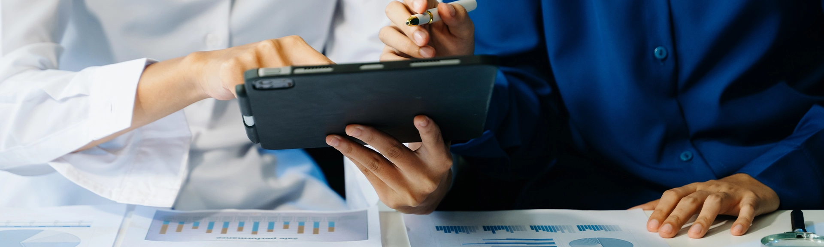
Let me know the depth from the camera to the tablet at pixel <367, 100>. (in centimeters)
59.3 centimeters
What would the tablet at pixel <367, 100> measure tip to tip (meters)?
0.245 meters
